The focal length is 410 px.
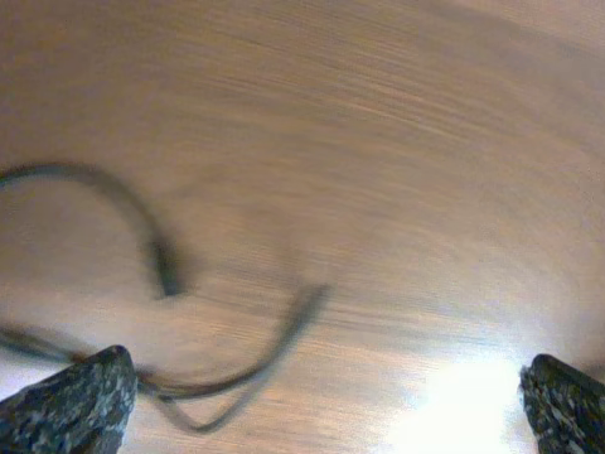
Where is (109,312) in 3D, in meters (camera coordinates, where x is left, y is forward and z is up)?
(0.141, 0.313, -0.063)

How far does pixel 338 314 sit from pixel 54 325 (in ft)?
0.683

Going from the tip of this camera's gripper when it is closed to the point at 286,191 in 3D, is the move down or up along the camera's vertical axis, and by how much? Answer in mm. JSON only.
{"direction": "up", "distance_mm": 61}

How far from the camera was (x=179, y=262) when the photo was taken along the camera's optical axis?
1.026 ft

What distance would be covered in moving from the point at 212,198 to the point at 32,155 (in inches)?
4.98

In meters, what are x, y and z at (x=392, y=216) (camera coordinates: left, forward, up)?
(-0.071, 0.318, 0.008)

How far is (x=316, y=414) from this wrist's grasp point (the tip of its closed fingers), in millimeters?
259

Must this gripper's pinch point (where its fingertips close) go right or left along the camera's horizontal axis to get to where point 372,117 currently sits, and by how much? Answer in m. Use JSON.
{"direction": "right", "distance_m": 0.047}

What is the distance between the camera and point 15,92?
29.9cm

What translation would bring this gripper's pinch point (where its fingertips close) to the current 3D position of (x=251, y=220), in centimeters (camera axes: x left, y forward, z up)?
(4.5, 21.8, 3.9)

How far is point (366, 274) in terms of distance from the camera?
1.050 feet

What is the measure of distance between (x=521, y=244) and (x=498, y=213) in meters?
0.033

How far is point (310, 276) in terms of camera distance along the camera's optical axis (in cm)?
31.8

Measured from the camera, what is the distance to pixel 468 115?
1.032 feet

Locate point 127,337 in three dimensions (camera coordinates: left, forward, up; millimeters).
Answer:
(129, 315, -82)

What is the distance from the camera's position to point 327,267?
31.8cm

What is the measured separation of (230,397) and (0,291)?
181 mm

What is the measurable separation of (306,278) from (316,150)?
9.8 cm

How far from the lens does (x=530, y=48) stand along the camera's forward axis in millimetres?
313

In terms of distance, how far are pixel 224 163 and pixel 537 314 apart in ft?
0.932

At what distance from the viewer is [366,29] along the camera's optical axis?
0.307 m

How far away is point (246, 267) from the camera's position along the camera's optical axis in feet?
1.035
